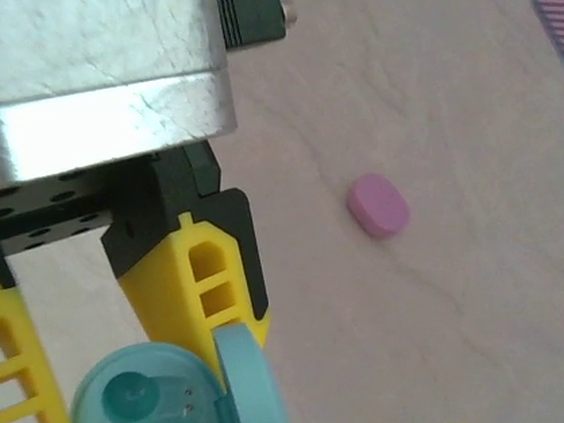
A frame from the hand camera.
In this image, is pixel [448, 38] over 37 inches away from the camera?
no
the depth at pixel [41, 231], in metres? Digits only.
0.15
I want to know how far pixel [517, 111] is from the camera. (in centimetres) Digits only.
60
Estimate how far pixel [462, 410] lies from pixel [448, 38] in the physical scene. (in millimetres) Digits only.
403
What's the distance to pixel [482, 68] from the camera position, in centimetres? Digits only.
61
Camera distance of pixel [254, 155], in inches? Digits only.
19
